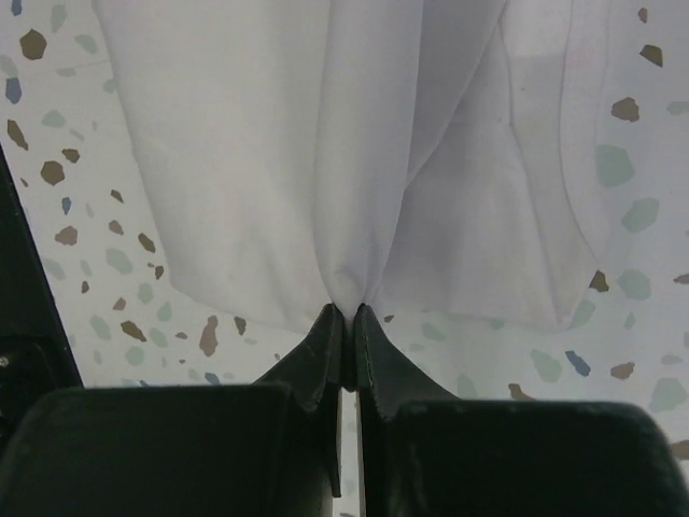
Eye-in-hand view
<question>Give me the depth of pixel (425, 145). Report lengths in inches. Reply in plain English.</question>
<answer>It's 7.4 inches away.</answer>
<question>Can you see whether pixel (320, 284) or pixel (54, 352) is farther from the camera? Reply in plain English.</question>
<answer>Farther: pixel (54, 352)</answer>
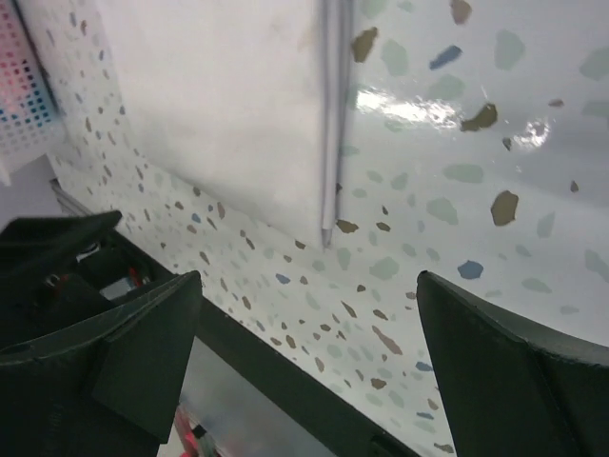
<question>Give me the depth of pixel (304, 68). Report lengths in inches. Reply in plain English.</question>
<answer>It's 8.5 inches away.</answer>
<question>Can you see whether pixel (158, 107) or pixel (308, 430) is farther from the camera? Reply in plain English.</question>
<answer>Farther: pixel (308, 430)</answer>
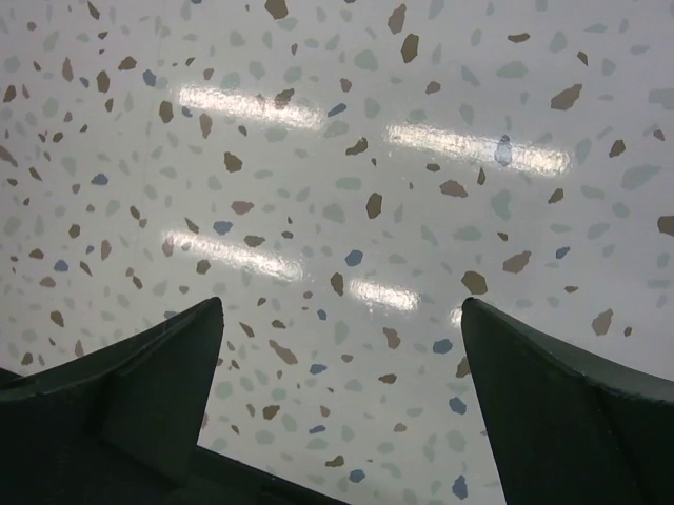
<question>Give me the depth of pixel (31, 95). Report lengths in inches. Reply in plain English.</question>
<answer>It's 15.5 inches away.</answer>
<question>Can you see whether pixel (630, 300) or pixel (226, 69) is farther from the camera? Reply in plain English.</question>
<answer>Farther: pixel (226, 69)</answer>
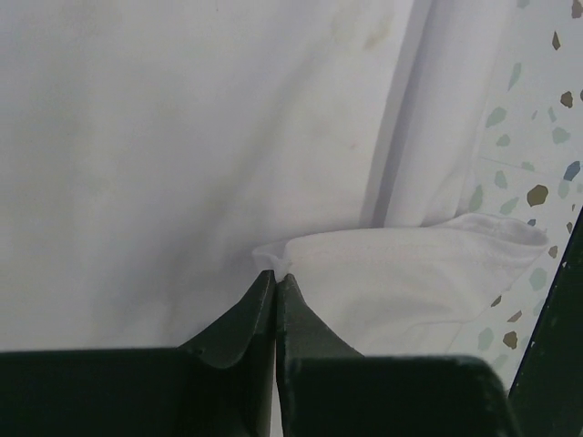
<question>Give me the depth of pixel (448, 27). Report lengths in inches. Reply in plain English.</question>
<answer>It's 6.7 inches away.</answer>
<question>Can you see whether pixel (445, 182) or pixel (523, 391) is farther from the camera? Reply in plain English.</question>
<answer>Farther: pixel (523, 391)</answer>
